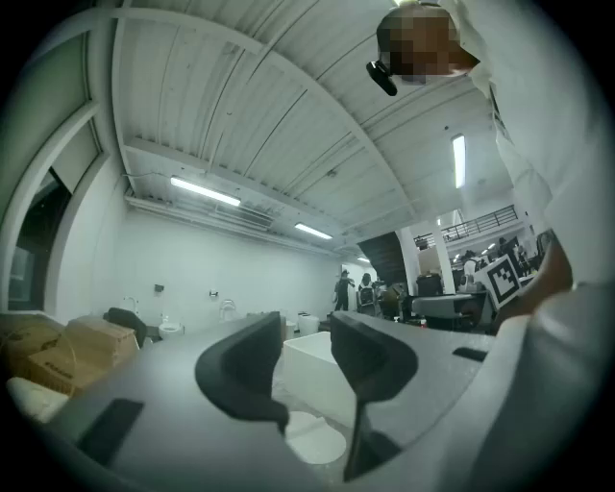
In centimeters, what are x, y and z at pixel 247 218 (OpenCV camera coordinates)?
(-127.2, -50.7, 301.9)

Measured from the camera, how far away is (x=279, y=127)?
1.45 m

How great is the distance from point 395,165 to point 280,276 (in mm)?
3693

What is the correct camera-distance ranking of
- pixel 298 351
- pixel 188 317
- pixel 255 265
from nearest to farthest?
pixel 298 351 → pixel 188 317 → pixel 255 265

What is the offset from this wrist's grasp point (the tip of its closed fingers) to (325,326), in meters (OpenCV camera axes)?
(0.578, 2.479, 3.841)

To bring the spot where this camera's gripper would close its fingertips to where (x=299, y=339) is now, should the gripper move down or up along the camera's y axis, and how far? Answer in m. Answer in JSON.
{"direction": "down", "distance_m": 1.137}

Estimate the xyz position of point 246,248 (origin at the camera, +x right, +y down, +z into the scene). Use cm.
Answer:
(-152.1, 17.1, 356.5)

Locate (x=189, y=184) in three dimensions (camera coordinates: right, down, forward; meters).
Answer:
(-1.768, -0.869, 1.784)

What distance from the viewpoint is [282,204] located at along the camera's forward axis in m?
2.62

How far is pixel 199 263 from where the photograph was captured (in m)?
2.73

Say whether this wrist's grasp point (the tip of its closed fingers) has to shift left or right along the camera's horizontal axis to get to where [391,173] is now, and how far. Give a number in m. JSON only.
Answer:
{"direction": "right", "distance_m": 1.279}

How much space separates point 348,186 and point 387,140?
1.05 metres

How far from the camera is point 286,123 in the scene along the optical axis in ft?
4.63

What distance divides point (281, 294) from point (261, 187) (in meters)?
2.83

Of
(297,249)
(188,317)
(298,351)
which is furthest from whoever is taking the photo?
(297,249)

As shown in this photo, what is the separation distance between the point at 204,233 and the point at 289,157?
8.478ft

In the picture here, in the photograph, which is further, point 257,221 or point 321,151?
point 257,221

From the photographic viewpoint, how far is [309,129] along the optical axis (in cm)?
148.6

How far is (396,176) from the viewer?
2134 millimetres

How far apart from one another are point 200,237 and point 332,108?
3411 millimetres

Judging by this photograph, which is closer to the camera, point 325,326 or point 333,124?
point 333,124

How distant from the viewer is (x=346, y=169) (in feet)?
6.88

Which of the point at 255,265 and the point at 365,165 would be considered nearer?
the point at 365,165

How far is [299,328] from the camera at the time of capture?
3.88m

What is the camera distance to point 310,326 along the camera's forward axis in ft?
11.54

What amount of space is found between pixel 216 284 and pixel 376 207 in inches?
157.42

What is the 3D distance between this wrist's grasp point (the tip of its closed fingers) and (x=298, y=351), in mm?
1612
